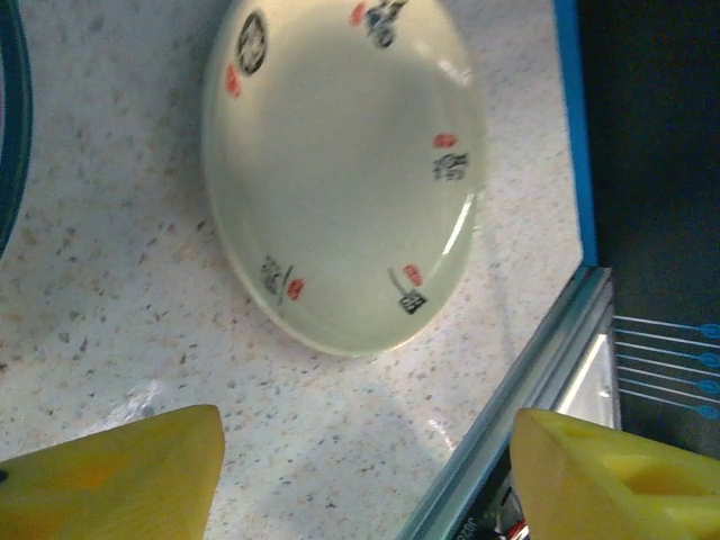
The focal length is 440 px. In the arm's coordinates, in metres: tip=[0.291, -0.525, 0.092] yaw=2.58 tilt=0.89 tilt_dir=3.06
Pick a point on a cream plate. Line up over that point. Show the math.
Cream plate: pixel (343, 169)
Going straight down, the gripper lands at: (201, 358)
Error right in the image ≈ 0.062 m
Error up in the image ≈ 0.066 m
Image right, in the arm's axes = (cos(yaw), sin(yaw)) = (cos(2.58), sin(2.58)) = (-0.846, 0.533)
Image up, in the arm's axes = (-sin(yaw), cos(yaw)) = (-0.533, -0.846)
Move = error right × image right + error up × image up = 0.062 × (-0.846, 0.533) + 0.066 × (-0.533, -0.846) = (-0.088, -0.023) m
New position = tip + move = (0.291, -0.525) + (-0.088, -0.023) = (0.203, -0.548) m
Length of the move = √((-0.088)² + (-0.023)²) = 0.091 m
Already lined up (within 0.02 m)? 0.091 ≥ 0.02, so no
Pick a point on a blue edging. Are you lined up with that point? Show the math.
Blue edging: pixel (573, 111)
Going straight down, the gripper lands at: (201, 358)
Error right in the image ≈ 0.326 m
Error up in the image ≈ 0.135 m
Image right, in the arm's axes = (cos(yaw), sin(yaw)) = (cos(2.58), sin(2.58)) = (-0.846, 0.533)
Image up, in the arm's axes = (-sin(yaw), cos(yaw)) = (-0.533, -0.846)
Move = error right × image right + error up × image up = 0.326 × (-0.846, 0.533) + 0.135 × (-0.533, -0.846) = (-0.348, 0.060) m
New position = tip + move = (0.291, -0.525) + (-0.348, 0.060) = (-0.057, -0.465) m
Length of the move = √((-0.348)² + 0.060²) = 0.353 m
Lined up (within 0.02 m)? 0.353 ≥ 0.02, so no
